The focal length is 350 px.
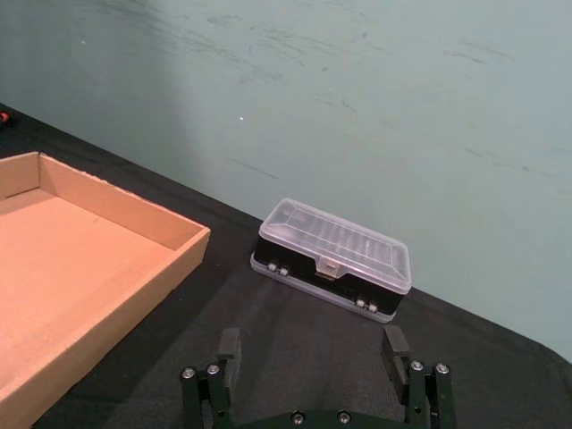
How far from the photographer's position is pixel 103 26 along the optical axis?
73.0cm

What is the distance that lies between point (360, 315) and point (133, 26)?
71.2 centimetres

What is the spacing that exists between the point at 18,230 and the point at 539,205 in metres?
0.710

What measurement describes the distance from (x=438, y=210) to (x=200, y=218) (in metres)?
0.437

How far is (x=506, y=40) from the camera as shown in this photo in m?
0.515

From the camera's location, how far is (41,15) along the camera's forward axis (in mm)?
772

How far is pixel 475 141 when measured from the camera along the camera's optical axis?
0.576 m

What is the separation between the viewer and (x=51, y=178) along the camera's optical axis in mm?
360

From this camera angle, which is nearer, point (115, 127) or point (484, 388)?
point (484, 388)

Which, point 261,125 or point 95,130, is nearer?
point 261,125

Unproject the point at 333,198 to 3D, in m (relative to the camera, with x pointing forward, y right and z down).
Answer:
(0.697, 0.096, -0.032)

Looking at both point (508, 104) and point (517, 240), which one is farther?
point (517, 240)

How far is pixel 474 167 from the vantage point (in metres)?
0.591

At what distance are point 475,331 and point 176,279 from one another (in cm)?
32.0

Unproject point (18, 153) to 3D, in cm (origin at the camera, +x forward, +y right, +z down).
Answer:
(41.7, -31.9, -7.4)

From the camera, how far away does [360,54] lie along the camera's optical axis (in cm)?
58.8

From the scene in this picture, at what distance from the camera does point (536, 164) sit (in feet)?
1.831
